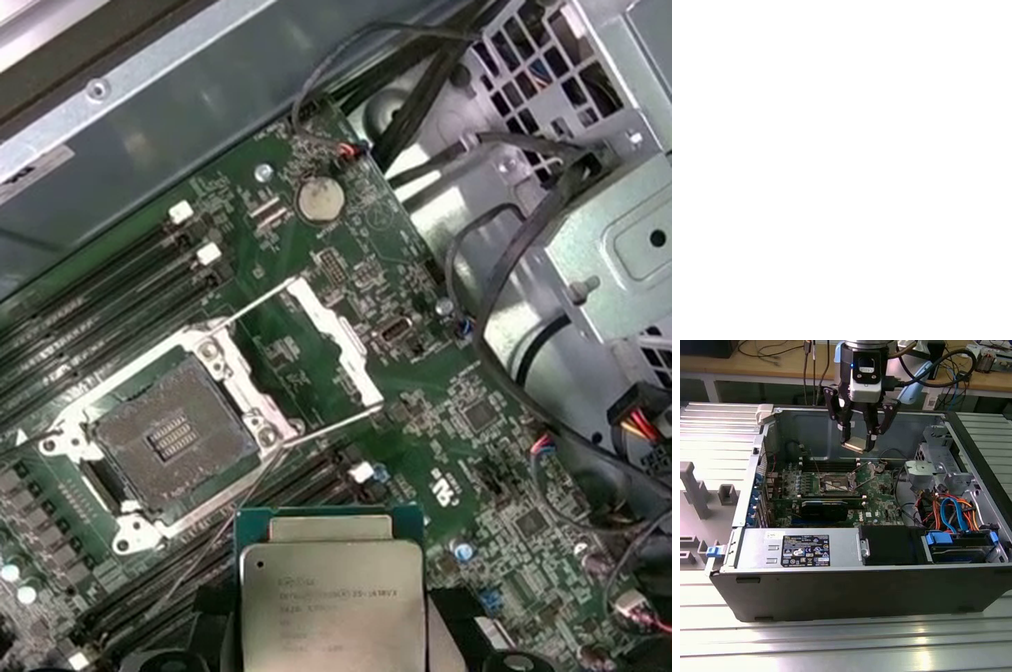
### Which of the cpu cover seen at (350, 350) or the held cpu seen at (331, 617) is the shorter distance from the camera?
Of the cpu cover seen at (350, 350) and the held cpu seen at (331, 617), the shallower in depth is the held cpu.

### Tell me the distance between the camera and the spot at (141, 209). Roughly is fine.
The depth at the spot at (141, 209) is 0.28 metres.

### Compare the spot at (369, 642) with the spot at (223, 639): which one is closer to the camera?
Looking at the spot at (369, 642) and the spot at (223, 639), the camera sits closer to the spot at (223, 639).

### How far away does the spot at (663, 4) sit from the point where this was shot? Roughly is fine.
The depth of the spot at (663, 4) is 0.23 metres.

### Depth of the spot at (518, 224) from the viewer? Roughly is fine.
The camera is separated from the spot at (518, 224) by 0.32 metres.

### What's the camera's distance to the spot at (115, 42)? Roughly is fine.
The distance from the camera to the spot at (115, 42) is 0.14 metres.

